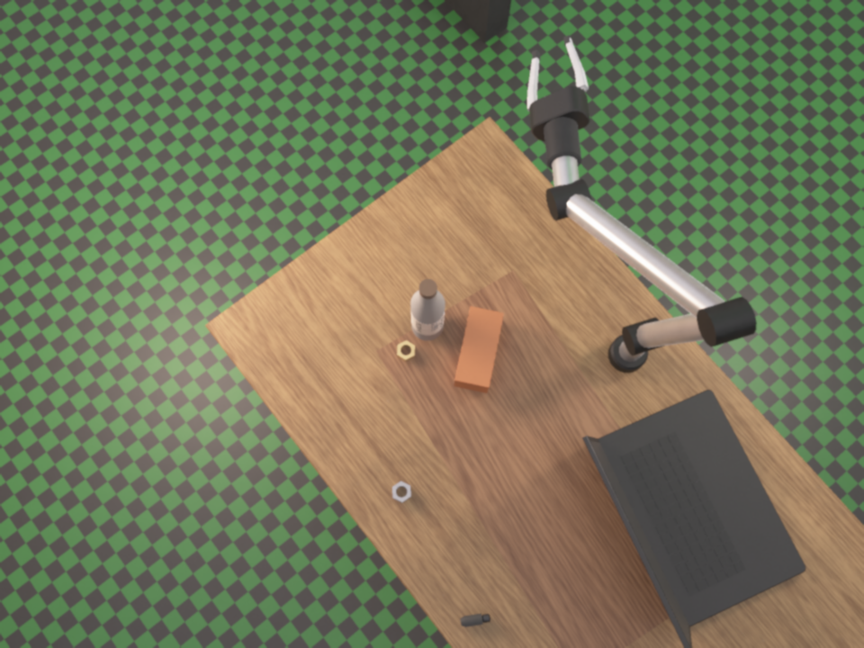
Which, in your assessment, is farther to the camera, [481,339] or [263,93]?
[263,93]

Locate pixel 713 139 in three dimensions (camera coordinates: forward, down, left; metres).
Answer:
(2.529, -0.531, -0.811)

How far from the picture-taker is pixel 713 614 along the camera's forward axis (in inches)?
59.34

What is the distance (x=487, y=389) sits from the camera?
5.198ft

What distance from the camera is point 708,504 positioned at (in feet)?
5.107

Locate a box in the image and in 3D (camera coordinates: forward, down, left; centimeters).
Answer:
(479,349), at (158.8, 4.6, -8.6)

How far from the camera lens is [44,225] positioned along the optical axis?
2.439 metres

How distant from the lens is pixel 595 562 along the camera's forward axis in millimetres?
1540

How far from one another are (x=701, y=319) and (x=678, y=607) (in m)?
0.560

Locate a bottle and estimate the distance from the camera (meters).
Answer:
(427,311), 1.492 meters

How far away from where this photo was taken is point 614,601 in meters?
1.523

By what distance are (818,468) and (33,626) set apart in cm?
202.0

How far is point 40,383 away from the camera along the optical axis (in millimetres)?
2318

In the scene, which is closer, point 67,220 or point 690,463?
point 690,463

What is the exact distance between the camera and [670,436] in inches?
62.54

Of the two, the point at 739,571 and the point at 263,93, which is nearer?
the point at 739,571

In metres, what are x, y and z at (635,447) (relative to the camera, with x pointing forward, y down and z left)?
(1.584, 0.224, -0.368)

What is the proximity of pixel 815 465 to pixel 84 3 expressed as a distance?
2.465 m

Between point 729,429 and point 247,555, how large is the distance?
1.238 m
